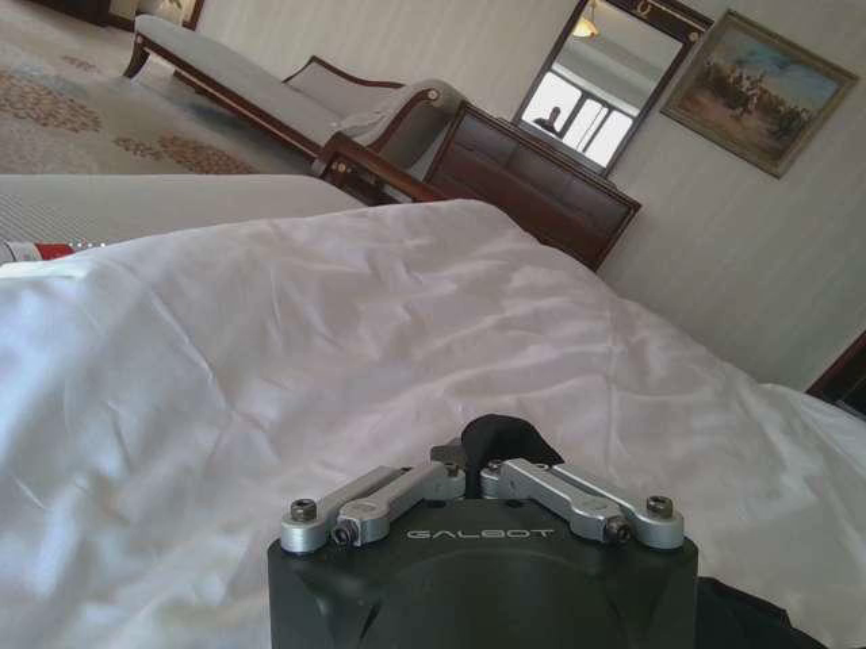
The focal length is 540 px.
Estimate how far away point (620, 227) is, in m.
2.891
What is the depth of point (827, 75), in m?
2.842
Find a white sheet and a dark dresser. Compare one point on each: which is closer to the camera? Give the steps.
White sheet: at (199, 379), depth ≈ 32.9 cm
Dark dresser: at (489, 161), depth ≈ 297.0 cm
Comparison: 32.9 < 297.0
Closer: white sheet
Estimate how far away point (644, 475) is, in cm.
56.6
